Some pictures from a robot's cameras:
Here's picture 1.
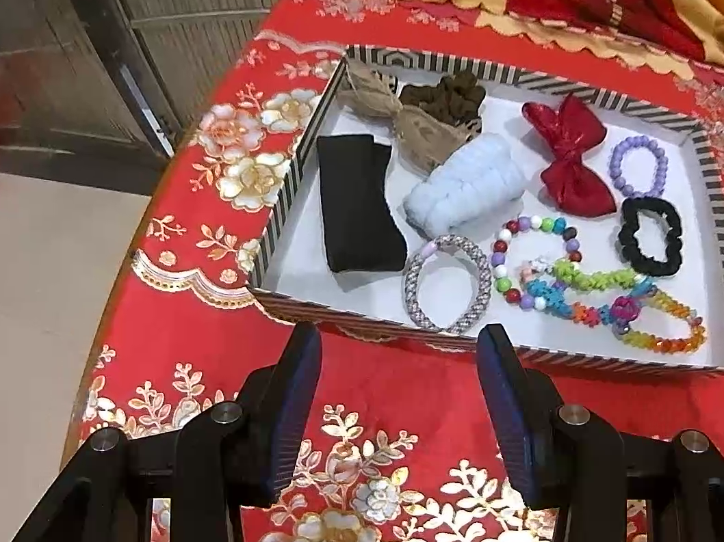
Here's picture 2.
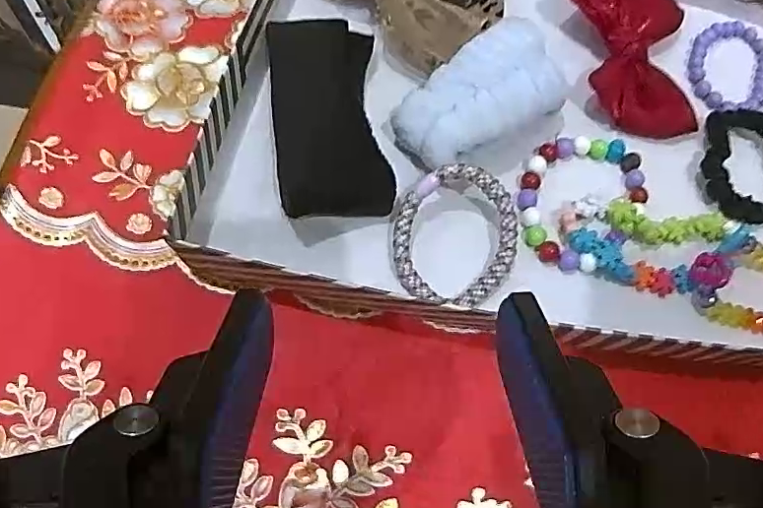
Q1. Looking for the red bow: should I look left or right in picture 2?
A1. right

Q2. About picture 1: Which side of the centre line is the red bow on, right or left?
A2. right

